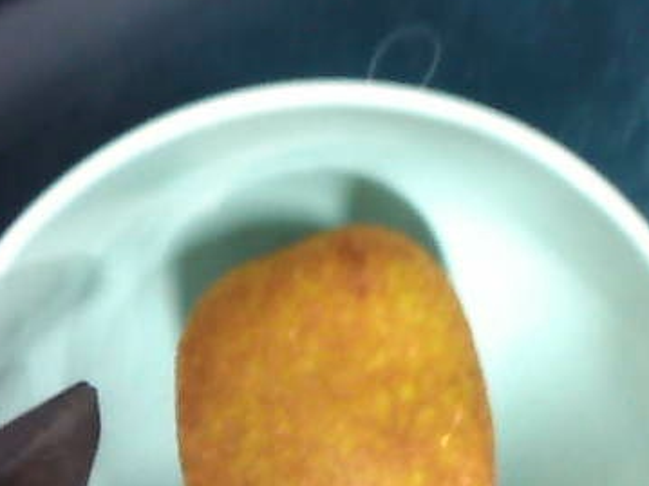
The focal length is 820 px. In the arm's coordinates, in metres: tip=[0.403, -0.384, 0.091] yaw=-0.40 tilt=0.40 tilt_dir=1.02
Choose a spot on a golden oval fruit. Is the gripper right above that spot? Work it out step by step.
Golden oval fruit: at (337, 429)
Spot straight below the gripper: (391, 386)
Error right in the picture ~ -0.008 m
Error up in the picture ~ -0.006 m
Picture right, in the arm's axes = (cos(yaw), sin(yaw)) = (cos(-0.40), sin(-0.40)) = (0.921, -0.389)
Picture up, in the arm's axes = (-sin(yaw), cos(yaw)) = (0.389, 0.921)
Move = error right * picture right + error up * picture up = -0.008 * (0.921, -0.389) + (-0.006) * (0.389, 0.921) = (-0.010, -0.002) m
New position = tip + move = (0.403, -0.384) + (-0.010, -0.002) = (0.393, -0.386) m
Length of the move = sqrt((-0.010)**2 + (-0.002)**2) = 0.010 m
Lined up (within 0.02 m)? 0.010 < 0.02, so yes
